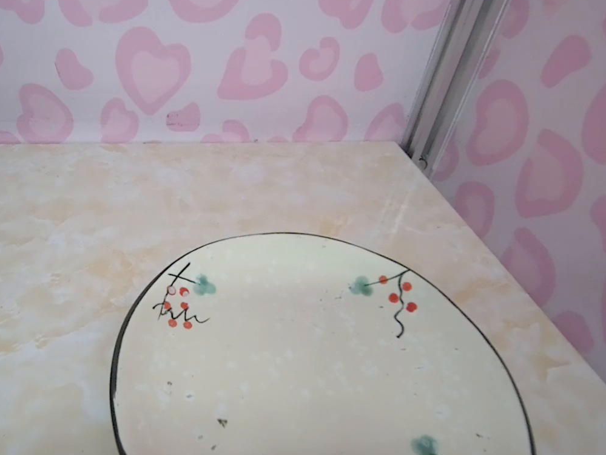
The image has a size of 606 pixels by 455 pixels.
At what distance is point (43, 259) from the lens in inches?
9.72

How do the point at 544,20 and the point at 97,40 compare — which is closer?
the point at 97,40

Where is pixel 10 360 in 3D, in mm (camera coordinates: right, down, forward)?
(-158, 67, 186)

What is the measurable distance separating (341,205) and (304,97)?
0.487ft

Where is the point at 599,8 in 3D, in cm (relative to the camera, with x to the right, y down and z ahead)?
(19.9, -14.2, 37.1)

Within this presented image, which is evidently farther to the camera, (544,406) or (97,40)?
(97,40)

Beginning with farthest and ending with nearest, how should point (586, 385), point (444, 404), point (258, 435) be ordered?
point (586, 385)
point (444, 404)
point (258, 435)

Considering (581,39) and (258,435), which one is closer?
(258,435)

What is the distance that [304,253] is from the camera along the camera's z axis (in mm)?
286

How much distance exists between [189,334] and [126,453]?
0.076 metres

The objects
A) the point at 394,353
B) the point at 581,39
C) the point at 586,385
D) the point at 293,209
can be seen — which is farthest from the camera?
the point at 581,39

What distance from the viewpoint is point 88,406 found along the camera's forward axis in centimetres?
18.1

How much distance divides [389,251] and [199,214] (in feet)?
0.486

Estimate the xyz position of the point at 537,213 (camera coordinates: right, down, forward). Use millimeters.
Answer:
(186, -7, 406)

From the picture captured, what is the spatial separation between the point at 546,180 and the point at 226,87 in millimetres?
291

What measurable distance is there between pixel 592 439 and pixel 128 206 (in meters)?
0.315

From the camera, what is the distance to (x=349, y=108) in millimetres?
486

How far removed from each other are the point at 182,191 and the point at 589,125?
308mm

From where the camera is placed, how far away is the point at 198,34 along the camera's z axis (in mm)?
395

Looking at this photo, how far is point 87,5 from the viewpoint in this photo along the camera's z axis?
0.350m

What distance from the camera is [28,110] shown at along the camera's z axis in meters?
0.373

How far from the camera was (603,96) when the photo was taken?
1.193 feet

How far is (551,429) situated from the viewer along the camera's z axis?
0.243 meters
